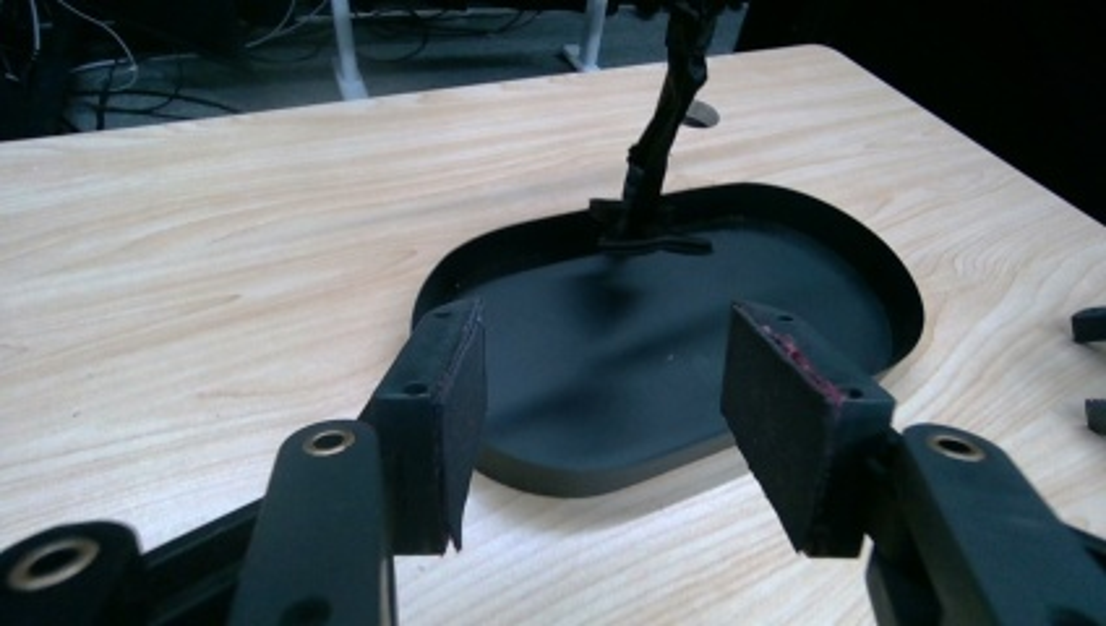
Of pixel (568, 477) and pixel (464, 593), pixel (464, 593) is lower.
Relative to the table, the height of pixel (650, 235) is 3.4 centimeters.
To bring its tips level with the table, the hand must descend 15.6 centimeters.
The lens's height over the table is 24.4 centimeters.
